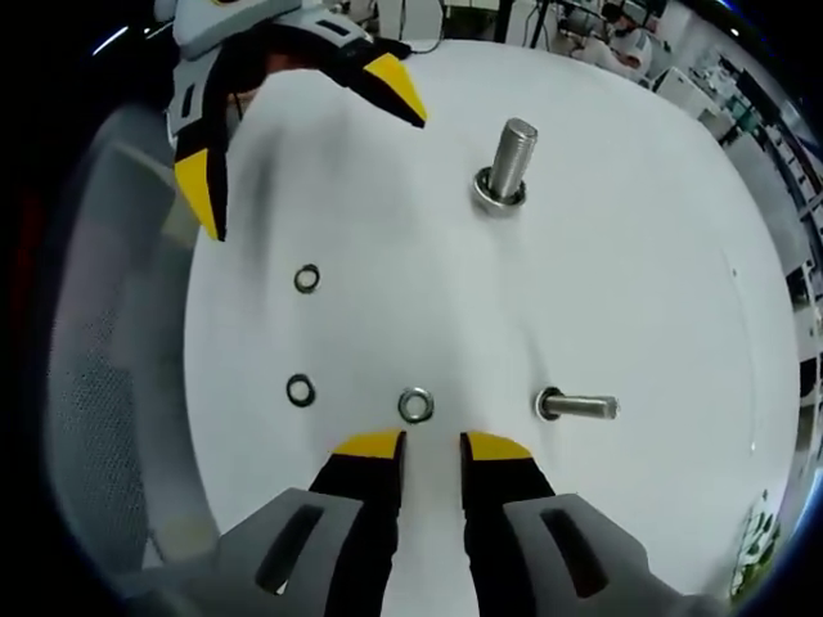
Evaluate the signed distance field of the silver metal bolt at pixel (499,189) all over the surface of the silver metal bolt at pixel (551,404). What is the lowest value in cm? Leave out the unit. 10.5
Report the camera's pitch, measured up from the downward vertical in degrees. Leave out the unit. 17
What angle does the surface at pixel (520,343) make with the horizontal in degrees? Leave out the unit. 0
